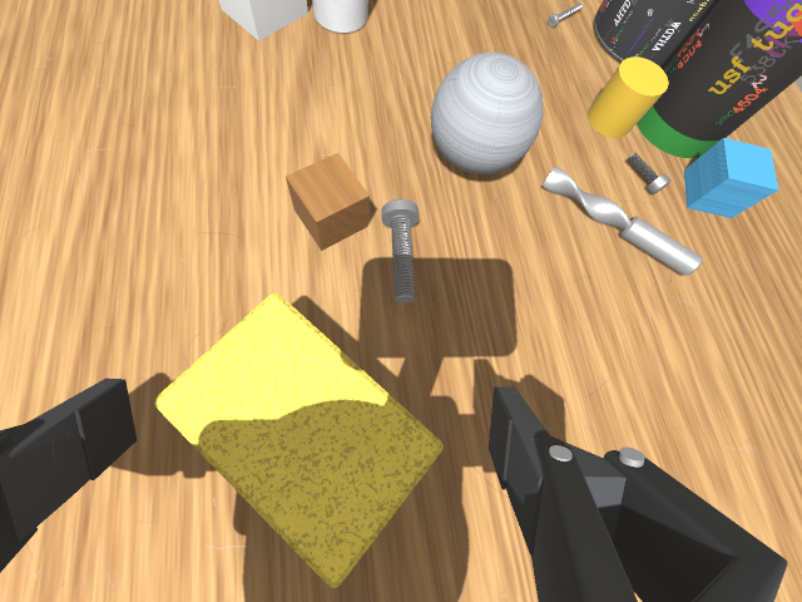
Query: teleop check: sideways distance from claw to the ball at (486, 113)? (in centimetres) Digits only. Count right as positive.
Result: 6.6
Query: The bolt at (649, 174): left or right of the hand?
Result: right
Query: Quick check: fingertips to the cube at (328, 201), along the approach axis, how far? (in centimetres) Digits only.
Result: 7.7
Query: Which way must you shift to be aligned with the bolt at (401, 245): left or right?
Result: right
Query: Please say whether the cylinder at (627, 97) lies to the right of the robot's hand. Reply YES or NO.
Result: YES.
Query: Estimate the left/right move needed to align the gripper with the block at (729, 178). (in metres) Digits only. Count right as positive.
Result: 0.202
